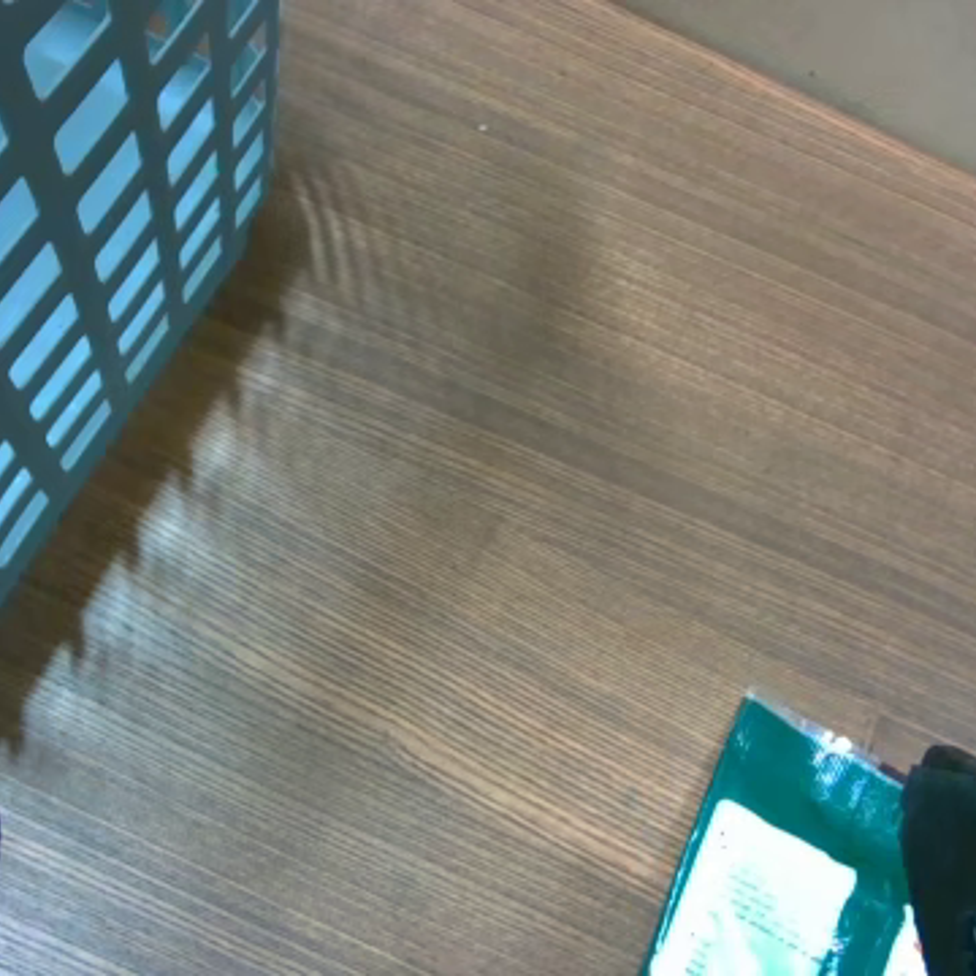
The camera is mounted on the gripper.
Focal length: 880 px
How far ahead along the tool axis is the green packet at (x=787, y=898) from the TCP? Roughly 13.8 cm ahead of the tips.
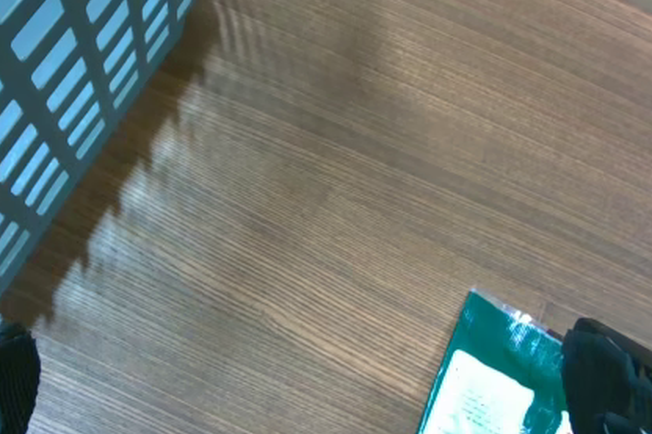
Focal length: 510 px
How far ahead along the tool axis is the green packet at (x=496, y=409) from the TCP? Roughly 13.7 cm ahead of the tips.
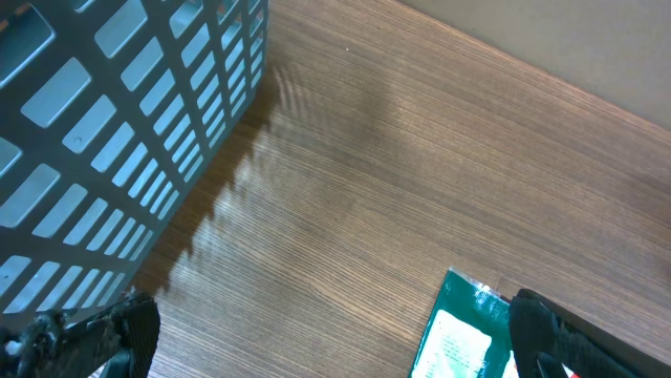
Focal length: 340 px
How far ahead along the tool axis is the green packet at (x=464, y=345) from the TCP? Roughly 13.9 cm ahead of the tips.
